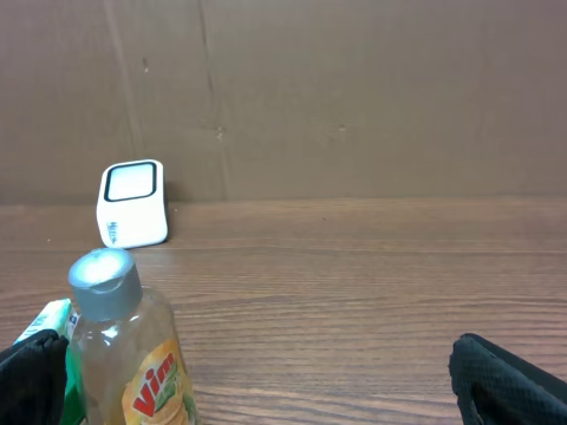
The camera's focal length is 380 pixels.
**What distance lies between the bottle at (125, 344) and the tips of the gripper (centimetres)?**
around 12.1 centimetres

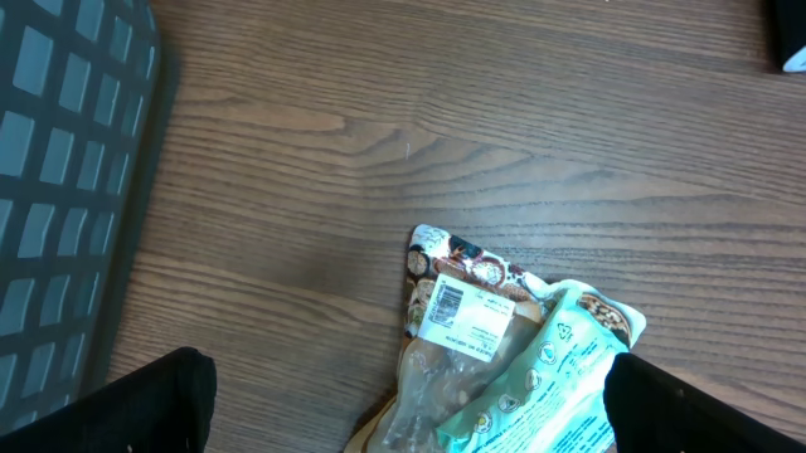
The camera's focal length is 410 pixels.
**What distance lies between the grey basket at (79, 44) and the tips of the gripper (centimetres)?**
around 21.5 centimetres

